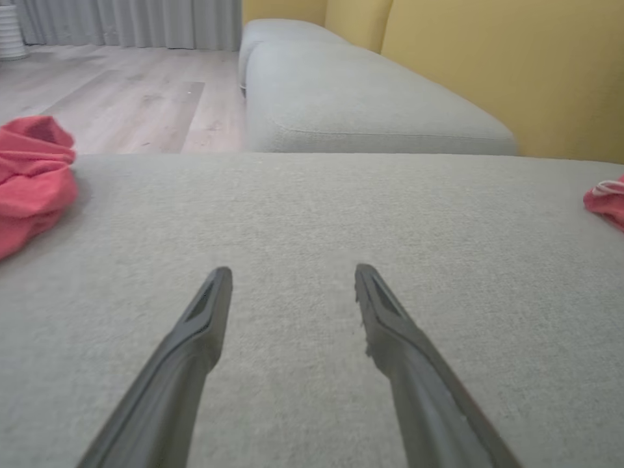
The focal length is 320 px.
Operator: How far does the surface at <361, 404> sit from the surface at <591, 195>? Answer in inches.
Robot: They're about 13.1 inches apart.
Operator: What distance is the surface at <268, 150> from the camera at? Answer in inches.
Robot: Roughly 24.8 inches.
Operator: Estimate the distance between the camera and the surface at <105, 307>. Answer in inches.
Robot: Approximately 7.2 inches.
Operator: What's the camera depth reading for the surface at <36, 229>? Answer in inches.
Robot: 8.8 inches.
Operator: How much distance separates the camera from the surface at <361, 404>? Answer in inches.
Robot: It's 6.2 inches away.
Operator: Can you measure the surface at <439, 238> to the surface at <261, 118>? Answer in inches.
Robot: Approximately 21.2 inches.
